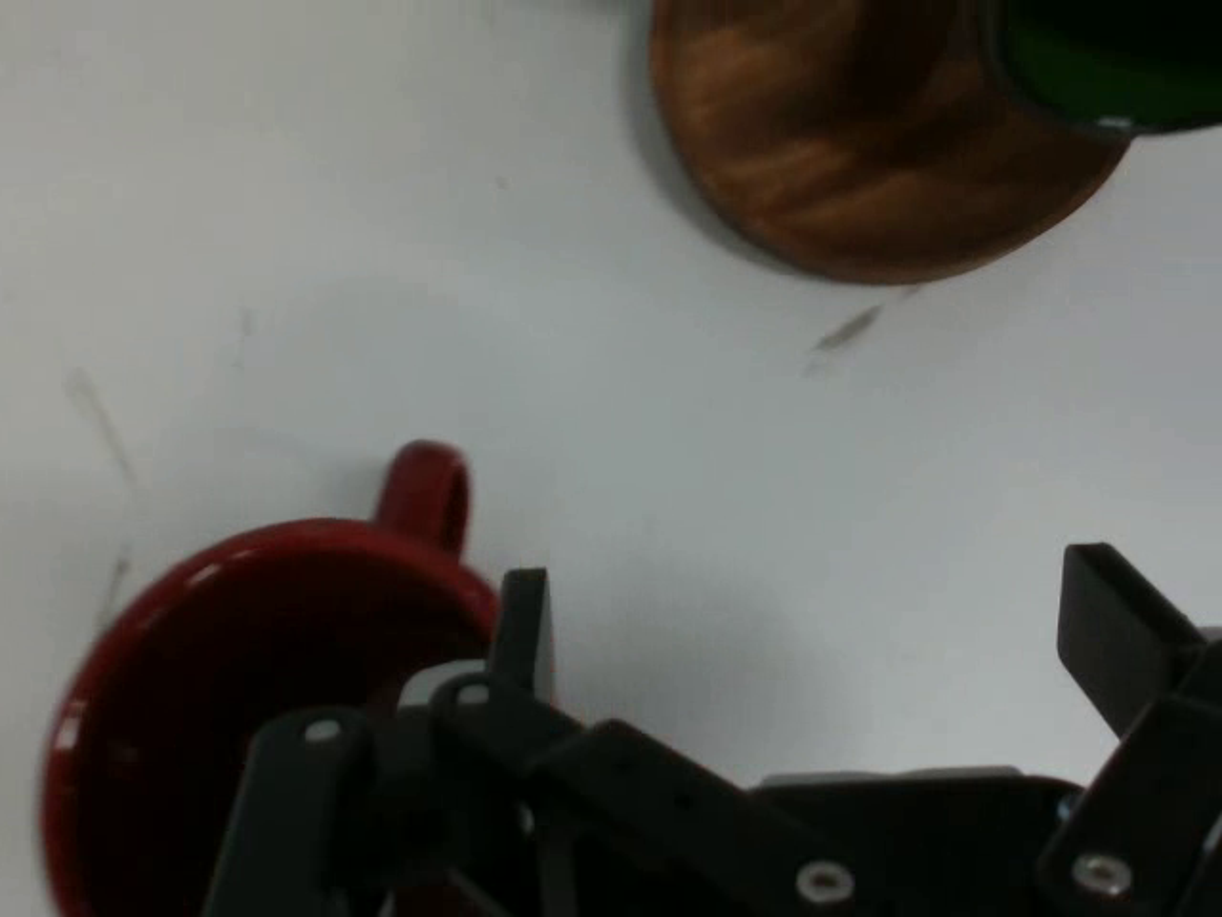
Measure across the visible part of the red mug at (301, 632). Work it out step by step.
Physical size ~ 12.5 cm
Edge pixels: (46, 867), (469, 478)
Apparent size = sqrt((469 - 46)**2 + (867 - 478)**2) = 575 px
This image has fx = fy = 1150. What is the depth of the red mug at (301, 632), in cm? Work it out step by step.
Distance from the camera = focal length * physical size / apparent size = 1150 * 12.5 / 575 = 25.0 cm
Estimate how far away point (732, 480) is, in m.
0.327
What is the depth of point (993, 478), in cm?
32.7
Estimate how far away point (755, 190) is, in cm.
34.0
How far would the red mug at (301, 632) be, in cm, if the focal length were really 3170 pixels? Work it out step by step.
Distance from the camera = focal length * physical size / apparent size = 3170 * 12.5 / 575 = 68.9 cm
